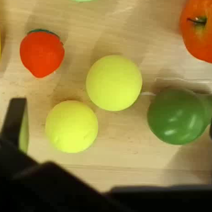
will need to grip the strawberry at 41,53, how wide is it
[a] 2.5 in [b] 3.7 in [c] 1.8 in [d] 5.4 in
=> c
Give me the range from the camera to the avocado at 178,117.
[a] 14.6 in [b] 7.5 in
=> a
